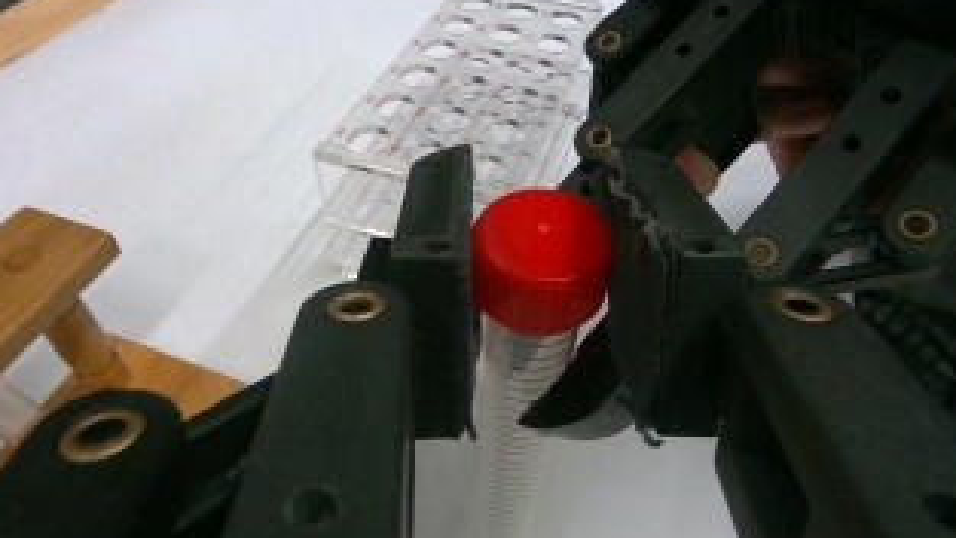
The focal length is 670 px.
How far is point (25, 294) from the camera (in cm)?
18.3
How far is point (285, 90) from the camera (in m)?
0.403
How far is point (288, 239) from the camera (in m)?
0.314
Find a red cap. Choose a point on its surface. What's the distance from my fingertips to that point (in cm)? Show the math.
Where the fingertips would meet: at (532, 225), depth ≈ 11.4 cm
Red cap: at (542, 236), depth ≈ 10.7 cm
Ahead = object depth - fingertip depth = 10.7 - 11.4 = -0.7 cm
Right of the fingertips ≈ 0.1 cm
Down from the fingertips ≈ 0.1 cm
Distance = √(ahead² + right² + down²) = √((-0.7)² + 0.1² + 0.1²) = 0.7 cm
